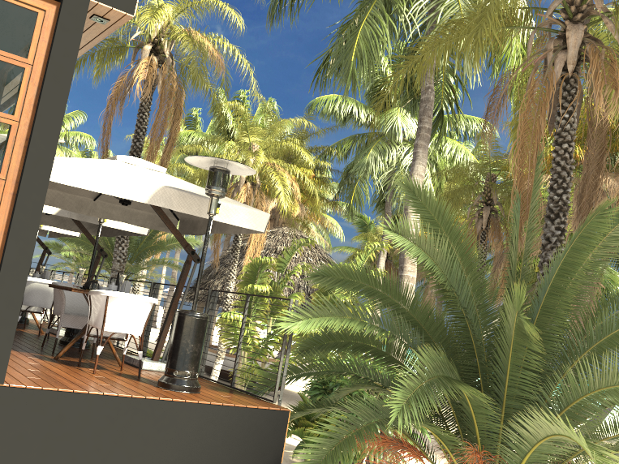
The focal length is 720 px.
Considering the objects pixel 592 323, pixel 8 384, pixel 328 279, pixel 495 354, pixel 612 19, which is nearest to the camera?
pixel 8 384

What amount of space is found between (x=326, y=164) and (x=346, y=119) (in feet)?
7.43

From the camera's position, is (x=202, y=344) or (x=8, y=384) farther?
(x=202, y=344)

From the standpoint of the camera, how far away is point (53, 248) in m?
30.9

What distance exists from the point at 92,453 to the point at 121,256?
53.4 feet

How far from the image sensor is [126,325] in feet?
22.8

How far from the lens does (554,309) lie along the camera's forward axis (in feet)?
22.8

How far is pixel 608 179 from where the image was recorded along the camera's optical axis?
18.2 meters

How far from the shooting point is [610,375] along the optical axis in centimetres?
627

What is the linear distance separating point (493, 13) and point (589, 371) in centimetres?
436

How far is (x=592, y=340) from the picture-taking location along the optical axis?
7.00 meters

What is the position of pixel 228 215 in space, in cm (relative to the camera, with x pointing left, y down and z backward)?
(84, -17, -746)

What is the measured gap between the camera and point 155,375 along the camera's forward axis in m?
7.56

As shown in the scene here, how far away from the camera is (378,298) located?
320 inches

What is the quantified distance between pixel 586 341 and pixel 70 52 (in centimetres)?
588

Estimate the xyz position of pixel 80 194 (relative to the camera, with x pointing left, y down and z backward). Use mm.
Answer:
(2846, -470, -8920)

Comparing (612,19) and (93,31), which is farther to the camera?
(612,19)

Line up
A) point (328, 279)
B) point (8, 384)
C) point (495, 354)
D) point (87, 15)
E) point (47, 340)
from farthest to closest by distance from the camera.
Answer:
point (47, 340) > point (328, 279) > point (495, 354) > point (87, 15) > point (8, 384)

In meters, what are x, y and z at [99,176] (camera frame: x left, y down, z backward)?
(1.97, -0.52, -6.71)

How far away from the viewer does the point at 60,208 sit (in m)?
9.80

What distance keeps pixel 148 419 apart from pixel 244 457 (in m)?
0.99

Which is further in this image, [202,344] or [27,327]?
[27,327]

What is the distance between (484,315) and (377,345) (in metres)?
1.39
